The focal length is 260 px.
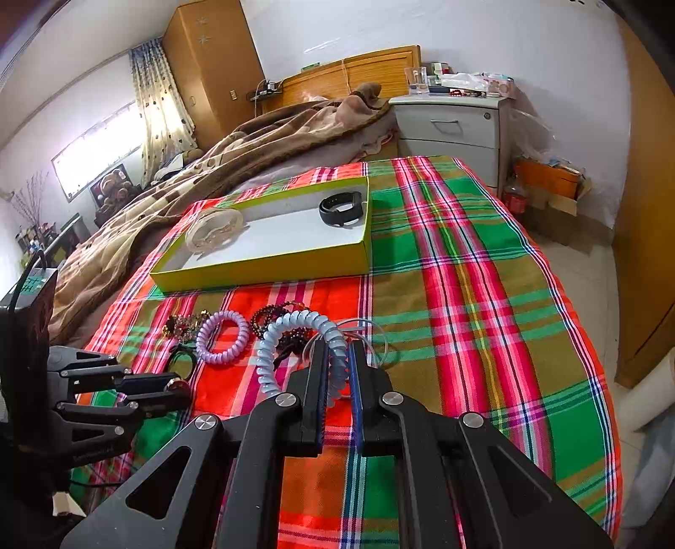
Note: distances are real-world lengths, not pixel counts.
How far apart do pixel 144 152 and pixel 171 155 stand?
31.4cm

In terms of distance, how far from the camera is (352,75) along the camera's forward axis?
44.52 inches

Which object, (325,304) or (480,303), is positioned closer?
(480,303)

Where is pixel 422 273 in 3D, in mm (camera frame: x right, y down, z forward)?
(73, -8, 210)

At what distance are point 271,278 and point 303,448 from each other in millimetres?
195

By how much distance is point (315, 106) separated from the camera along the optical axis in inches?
43.22

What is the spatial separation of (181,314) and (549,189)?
1184mm

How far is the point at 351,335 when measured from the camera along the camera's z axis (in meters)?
0.183

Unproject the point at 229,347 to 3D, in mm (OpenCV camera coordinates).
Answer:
(-90, 54, 202)

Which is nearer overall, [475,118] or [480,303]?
[480,303]

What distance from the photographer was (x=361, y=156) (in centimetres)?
83.4

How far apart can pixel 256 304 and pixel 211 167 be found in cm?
111.9

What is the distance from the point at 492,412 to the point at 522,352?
48mm

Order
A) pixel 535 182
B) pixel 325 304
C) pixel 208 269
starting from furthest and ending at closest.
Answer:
pixel 535 182, pixel 208 269, pixel 325 304

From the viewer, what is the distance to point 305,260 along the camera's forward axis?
222mm

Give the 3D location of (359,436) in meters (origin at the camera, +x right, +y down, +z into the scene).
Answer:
(0.007, 0.046, 0.068)

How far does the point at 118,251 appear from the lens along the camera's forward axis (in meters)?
0.640

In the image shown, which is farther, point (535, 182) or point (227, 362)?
point (535, 182)

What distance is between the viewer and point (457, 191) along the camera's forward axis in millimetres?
289

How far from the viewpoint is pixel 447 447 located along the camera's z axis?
6.2 centimetres

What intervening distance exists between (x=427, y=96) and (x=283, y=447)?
1.009 m

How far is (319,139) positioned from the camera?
0.696 metres

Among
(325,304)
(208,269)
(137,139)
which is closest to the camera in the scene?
(325,304)
